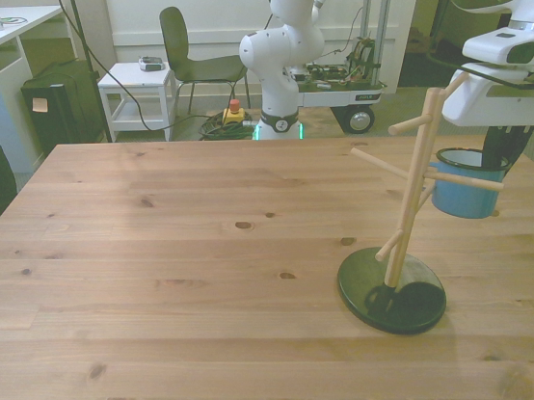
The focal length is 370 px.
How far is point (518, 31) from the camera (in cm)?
44.8
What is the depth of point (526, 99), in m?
0.47
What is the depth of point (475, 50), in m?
0.46
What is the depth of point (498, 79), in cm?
45.4
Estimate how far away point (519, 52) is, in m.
0.43
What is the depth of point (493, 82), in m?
0.46
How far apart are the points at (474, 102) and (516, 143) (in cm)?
10.7
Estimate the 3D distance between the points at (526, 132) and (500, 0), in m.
0.18
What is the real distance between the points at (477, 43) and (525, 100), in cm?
9.8
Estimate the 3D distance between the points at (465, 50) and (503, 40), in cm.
4.2
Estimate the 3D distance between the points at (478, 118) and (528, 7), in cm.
13.4
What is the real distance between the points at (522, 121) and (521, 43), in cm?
11.5
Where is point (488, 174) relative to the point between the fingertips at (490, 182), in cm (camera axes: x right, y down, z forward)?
-1.0, -1.1, -1.1
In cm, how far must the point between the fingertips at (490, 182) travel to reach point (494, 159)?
4.6
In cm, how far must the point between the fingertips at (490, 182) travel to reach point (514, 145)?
6.5
